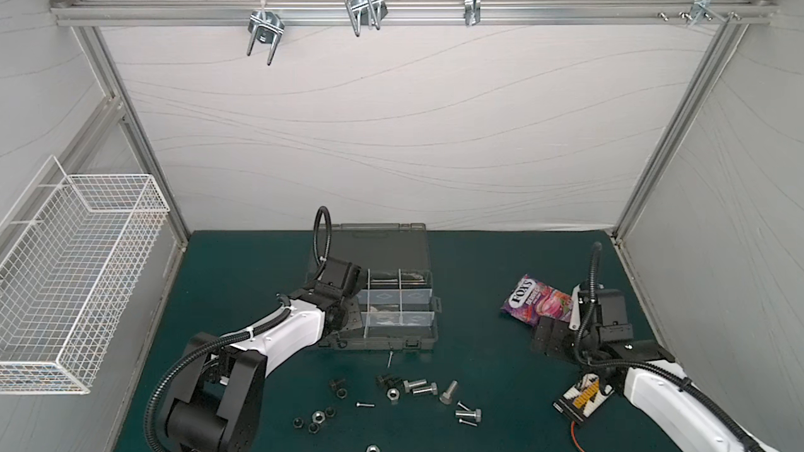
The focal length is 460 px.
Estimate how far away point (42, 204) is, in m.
0.725
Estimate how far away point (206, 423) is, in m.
0.500
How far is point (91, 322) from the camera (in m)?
0.616
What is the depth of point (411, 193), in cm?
117.2
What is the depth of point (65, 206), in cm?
77.2
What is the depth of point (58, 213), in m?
0.755
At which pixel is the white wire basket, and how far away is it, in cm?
(43, 303), 70.3 cm
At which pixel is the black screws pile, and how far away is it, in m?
(387, 379), 0.956 m
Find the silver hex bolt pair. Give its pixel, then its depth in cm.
(464, 413), 91.8 cm
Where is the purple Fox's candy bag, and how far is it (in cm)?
(531, 300), 106.8 cm
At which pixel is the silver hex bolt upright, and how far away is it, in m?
(445, 398), 0.927 m
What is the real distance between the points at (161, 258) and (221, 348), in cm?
79.9
